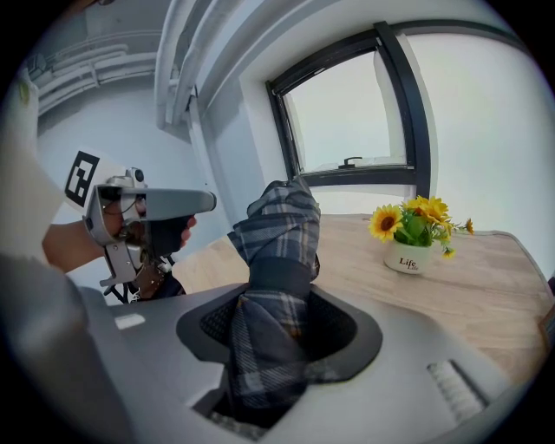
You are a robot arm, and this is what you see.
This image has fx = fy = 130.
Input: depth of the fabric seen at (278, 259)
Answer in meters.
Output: 0.091 meters
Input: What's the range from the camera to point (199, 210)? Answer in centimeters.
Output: 13.0 centimeters
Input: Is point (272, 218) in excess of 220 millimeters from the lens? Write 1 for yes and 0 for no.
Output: 0
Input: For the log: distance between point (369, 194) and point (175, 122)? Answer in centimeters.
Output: 218.2 centimeters
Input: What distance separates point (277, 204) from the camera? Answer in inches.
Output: 4.1 inches
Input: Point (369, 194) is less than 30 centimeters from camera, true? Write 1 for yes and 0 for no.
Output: 0
